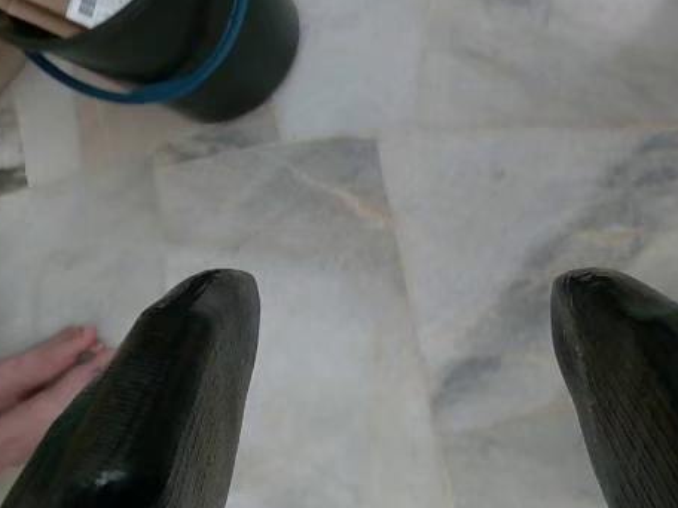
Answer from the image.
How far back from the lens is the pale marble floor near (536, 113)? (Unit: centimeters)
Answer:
I'd say 69.5 centimeters.
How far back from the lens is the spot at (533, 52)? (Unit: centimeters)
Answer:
I'd say 70.9 centimeters.
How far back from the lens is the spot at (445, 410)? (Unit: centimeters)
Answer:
I'd say 66.3 centimeters.
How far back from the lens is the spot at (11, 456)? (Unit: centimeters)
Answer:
I'd say 81.4 centimeters.
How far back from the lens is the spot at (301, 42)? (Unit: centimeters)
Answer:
I'd say 83.0 centimeters.
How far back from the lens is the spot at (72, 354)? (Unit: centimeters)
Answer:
I'd say 83.4 centimeters.
